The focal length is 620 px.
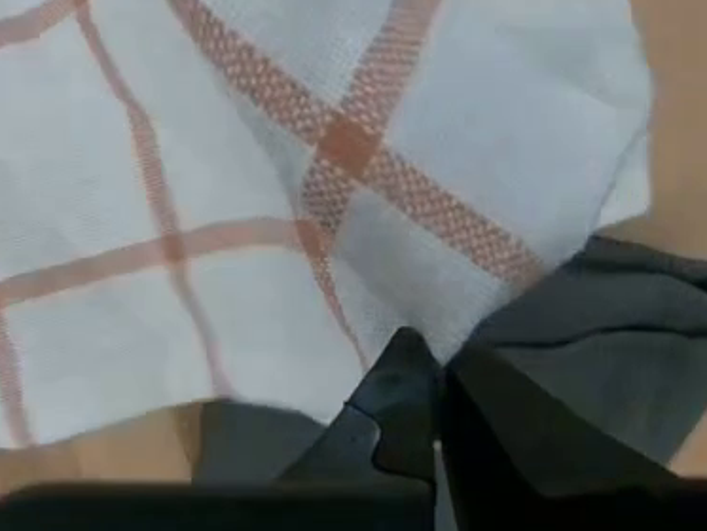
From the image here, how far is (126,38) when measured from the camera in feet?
0.584

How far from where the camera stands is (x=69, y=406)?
0.682 feet

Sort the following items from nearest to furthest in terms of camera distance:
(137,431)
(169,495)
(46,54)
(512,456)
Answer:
1. (169,495)
2. (512,456)
3. (46,54)
4. (137,431)

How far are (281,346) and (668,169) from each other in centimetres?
14.2

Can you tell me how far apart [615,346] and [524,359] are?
29 mm

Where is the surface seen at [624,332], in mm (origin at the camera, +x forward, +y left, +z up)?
(184, -83, -21)

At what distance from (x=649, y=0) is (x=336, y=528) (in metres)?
0.202

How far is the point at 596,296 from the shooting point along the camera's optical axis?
17.8 cm

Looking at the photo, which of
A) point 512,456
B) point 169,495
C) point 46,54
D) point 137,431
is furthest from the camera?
point 137,431

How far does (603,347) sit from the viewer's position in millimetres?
186

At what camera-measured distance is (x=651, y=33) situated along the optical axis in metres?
0.187

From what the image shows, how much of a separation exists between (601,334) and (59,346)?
0.173 m

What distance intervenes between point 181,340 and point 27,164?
72mm

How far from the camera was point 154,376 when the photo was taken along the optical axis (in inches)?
8.17

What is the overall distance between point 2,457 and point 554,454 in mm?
227

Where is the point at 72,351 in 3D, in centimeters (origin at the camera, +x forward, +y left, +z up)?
(20.3, 9.2, -2.8)

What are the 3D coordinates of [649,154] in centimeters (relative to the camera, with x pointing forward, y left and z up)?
(19.9, -9.9, 3.7)

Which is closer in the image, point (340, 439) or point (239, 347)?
point (340, 439)

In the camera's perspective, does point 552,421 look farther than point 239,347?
No

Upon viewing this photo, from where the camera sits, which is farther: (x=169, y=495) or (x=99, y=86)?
(x=99, y=86)

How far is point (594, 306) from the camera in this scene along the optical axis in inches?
7.07

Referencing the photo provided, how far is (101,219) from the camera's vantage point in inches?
7.58

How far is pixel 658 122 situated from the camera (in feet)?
0.643
